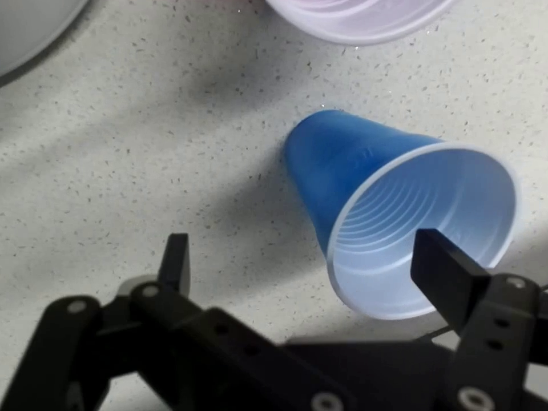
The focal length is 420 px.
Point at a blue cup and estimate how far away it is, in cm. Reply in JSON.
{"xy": [359, 158], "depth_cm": 18.8}
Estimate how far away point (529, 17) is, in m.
0.270
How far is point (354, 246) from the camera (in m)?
0.231
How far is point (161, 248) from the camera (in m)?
0.308
